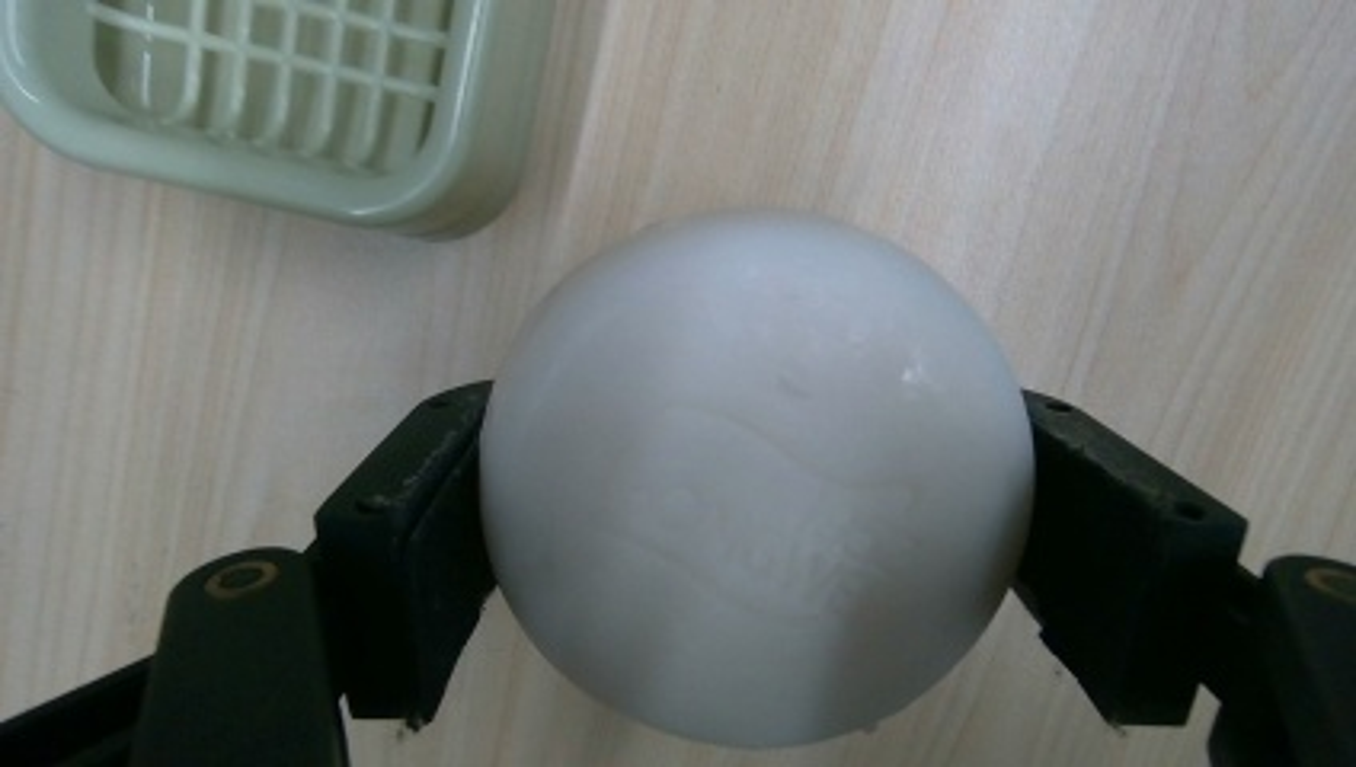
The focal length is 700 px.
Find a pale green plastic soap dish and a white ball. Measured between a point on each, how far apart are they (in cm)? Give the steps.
Pale green plastic soap dish: at (340, 110), depth ≈ 13.1 cm
White ball: at (756, 458), depth ≈ 7.1 cm
Gap in the image plane ≈ 9.3 cm
Depth gap = 13.1 - 7.1 = 6.0 cm
Distance = √(gap in the image plane² + depth gap²) = √(9.3² + 6.0²) = 11.1 cm
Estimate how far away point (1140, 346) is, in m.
0.155
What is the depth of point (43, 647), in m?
0.171
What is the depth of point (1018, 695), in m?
0.171
